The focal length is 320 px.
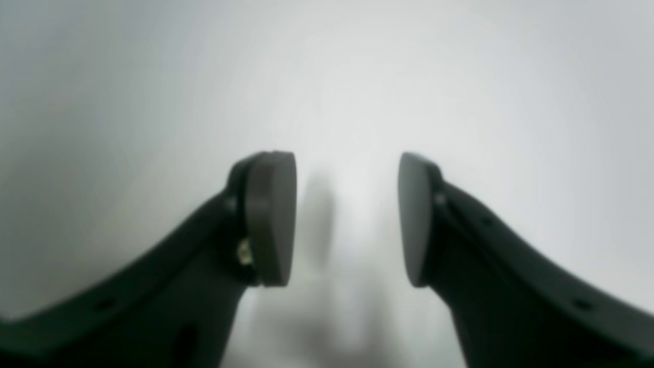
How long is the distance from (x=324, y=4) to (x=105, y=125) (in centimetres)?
16.3

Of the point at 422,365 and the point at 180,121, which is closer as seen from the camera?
the point at 422,365

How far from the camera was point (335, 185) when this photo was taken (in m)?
0.175

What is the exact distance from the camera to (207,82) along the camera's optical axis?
0.210 m

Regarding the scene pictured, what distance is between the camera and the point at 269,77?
205 millimetres

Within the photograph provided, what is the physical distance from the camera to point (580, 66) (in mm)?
177

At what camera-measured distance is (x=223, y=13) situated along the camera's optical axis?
0.227 metres

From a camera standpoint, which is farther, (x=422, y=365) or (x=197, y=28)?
(x=197, y=28)

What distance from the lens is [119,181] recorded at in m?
0.194

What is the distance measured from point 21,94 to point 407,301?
0.281 metres

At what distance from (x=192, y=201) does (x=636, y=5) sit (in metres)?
0.290

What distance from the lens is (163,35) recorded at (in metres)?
0.229

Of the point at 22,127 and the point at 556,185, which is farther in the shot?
the point at 22,127

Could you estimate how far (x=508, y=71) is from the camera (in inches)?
7.26

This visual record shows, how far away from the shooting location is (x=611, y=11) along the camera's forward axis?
18.3 cm

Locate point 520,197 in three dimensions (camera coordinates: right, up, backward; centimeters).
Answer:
(10.0, -0.7, -15.8)

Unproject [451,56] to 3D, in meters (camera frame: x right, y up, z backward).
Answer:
(0.078, 0.079, -0.194)

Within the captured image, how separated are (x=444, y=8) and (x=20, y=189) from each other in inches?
11.46

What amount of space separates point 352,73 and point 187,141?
0.358 ft

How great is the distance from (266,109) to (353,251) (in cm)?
10.1

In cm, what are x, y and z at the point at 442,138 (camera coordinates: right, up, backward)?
(6.5, 2.6, -17.5)
